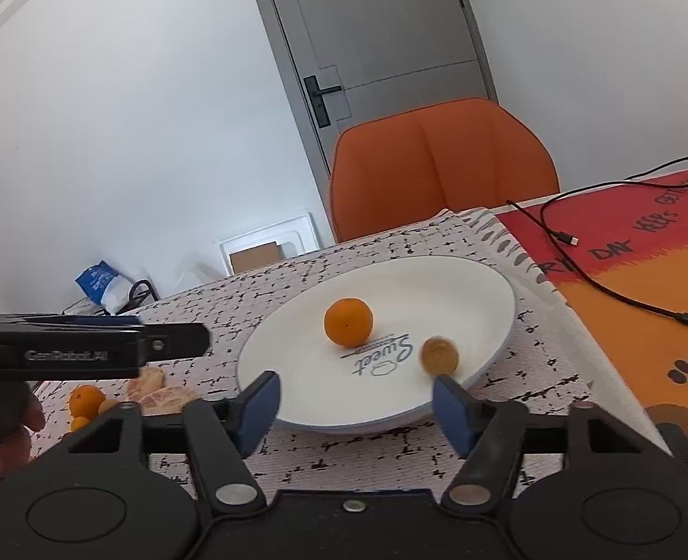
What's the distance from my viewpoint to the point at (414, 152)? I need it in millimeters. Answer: 805 mm
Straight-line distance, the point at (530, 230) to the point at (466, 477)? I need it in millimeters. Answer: 434 mm
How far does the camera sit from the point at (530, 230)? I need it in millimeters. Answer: 435 mm
